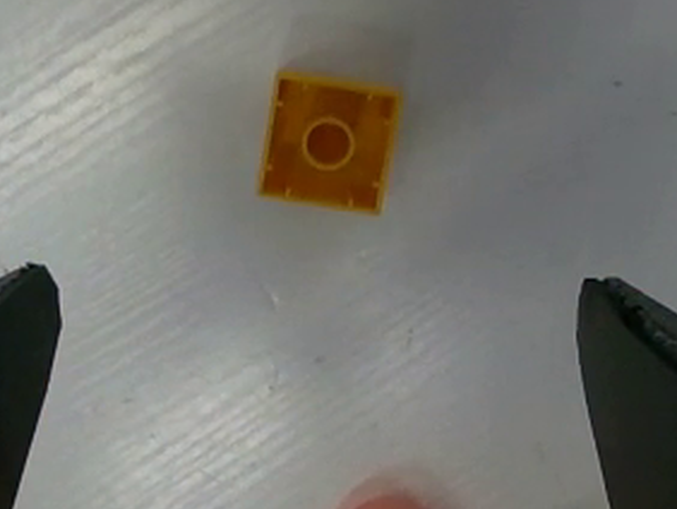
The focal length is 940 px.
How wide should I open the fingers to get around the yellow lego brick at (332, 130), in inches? Best guess: 1.2 inches.
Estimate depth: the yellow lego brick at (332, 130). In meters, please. Roughly 0.238 meters from the viewpoint.
